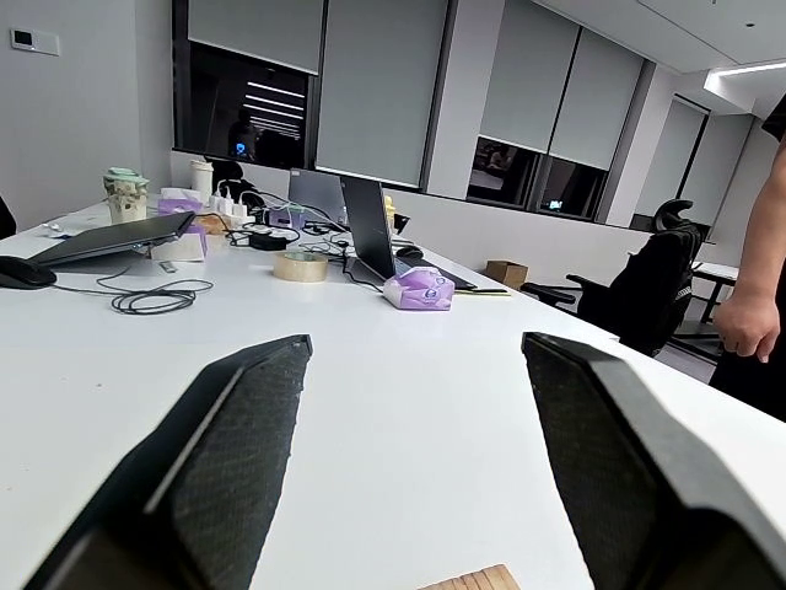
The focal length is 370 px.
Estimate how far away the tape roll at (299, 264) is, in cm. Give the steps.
Real size: about 11.0 cm
Opposite edges: (274, 263), (327, 269)
Apparent size = sqrt((327 - 274)^2 + (269 - 263)^2) = 53 px
Distance = focal length * real size / apparent size = 370 * 11.0 / 53 = 76.8 cm
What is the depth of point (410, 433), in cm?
35.4
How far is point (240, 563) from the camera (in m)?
0.065
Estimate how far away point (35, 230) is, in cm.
76.8
